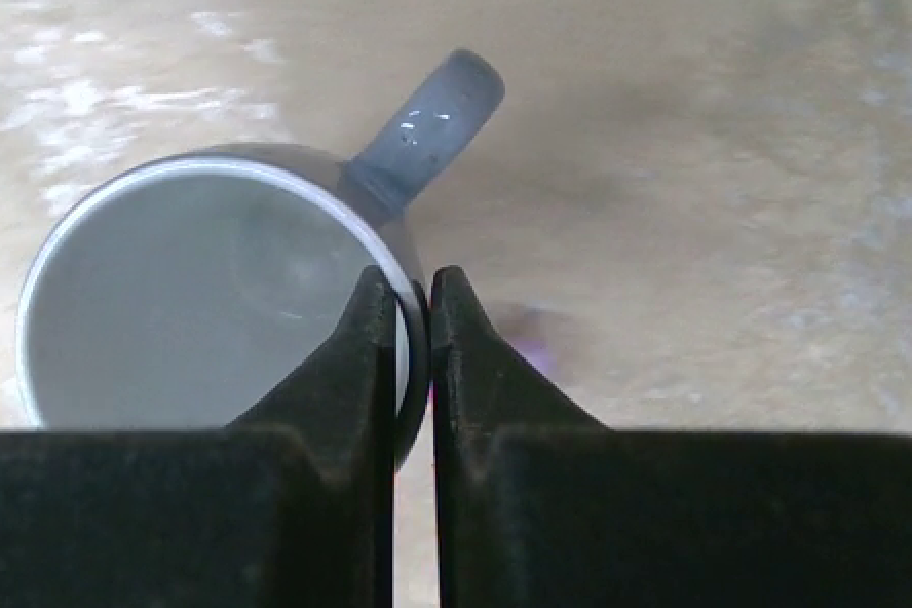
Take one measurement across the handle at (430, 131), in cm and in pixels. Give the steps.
Physical size: about 1.3 cm
Edges: (403, 105), (455, 155)
Size in pixels = sqrt((455 - 403)^2 + (155 - 105)^2) = 72 px
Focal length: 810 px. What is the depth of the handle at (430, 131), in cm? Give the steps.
Depth = focal length * physical size / size in pixels = 810 * 1.3 / 72 = 14.6 cm
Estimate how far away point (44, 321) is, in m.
0.131
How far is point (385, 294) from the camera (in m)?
0.126
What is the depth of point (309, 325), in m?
0.180
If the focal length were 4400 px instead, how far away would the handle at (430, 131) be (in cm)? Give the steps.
Depth = focal length * physical size / size in pixels = 4400 * 1.3 / 72 = 79.4 cm
